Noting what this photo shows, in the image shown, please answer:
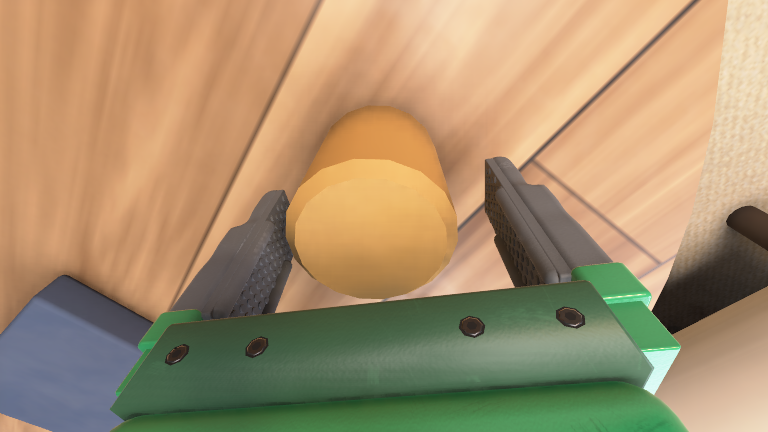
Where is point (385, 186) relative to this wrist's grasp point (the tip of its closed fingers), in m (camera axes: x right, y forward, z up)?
(0.000, -0.046, 0.002)

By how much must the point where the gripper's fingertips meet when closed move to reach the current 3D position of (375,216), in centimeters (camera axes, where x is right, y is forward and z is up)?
(-0.4, -3.9, -0.8)

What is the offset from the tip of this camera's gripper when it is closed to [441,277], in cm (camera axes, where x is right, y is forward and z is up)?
(4.3, 8.6, -5.5)

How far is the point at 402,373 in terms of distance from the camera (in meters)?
0.054

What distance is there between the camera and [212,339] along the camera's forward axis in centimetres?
6.7

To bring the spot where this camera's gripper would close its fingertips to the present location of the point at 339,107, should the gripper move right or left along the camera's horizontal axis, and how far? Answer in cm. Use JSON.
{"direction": "left", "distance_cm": 2.5}

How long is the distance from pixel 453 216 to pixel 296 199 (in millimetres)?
59

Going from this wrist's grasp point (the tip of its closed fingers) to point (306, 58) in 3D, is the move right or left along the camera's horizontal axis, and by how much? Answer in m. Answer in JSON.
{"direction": "left", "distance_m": 0.040}

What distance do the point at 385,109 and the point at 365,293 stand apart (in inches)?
3.72

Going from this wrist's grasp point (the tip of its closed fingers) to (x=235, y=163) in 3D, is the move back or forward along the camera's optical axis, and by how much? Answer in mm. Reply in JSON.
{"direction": "forward", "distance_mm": 38}

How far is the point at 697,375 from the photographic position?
569mm

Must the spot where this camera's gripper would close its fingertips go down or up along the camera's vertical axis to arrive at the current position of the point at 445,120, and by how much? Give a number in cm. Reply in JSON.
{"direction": "up", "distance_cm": 4.5}

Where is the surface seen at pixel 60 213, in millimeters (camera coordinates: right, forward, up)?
(-223, 214, 2)

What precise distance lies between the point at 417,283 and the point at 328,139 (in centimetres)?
7.9

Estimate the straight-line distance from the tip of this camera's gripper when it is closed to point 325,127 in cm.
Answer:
6.0

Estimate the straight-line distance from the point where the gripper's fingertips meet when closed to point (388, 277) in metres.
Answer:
0.041

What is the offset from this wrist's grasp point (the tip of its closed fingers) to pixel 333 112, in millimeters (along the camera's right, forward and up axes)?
(-29, 20, 49)

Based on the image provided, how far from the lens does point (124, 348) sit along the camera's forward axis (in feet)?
0.824

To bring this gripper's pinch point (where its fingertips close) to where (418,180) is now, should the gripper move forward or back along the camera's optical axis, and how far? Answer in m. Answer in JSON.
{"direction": "back", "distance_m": 0.044}

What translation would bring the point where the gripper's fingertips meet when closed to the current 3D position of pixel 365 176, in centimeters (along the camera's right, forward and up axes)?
(-0.7, -4.7, 0.5)
